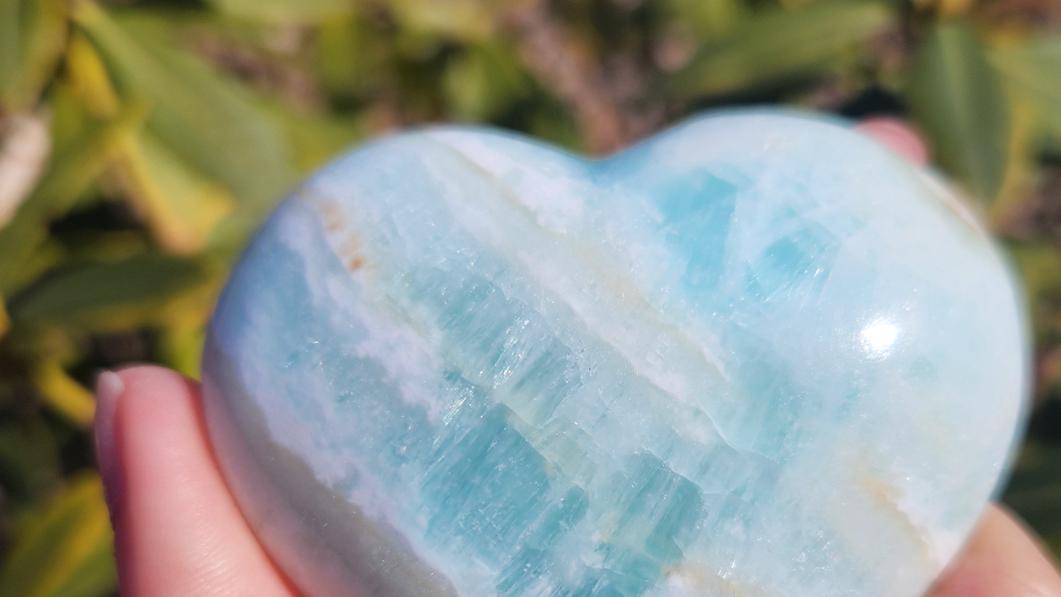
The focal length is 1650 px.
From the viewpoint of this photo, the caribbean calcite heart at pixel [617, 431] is 14cm away.
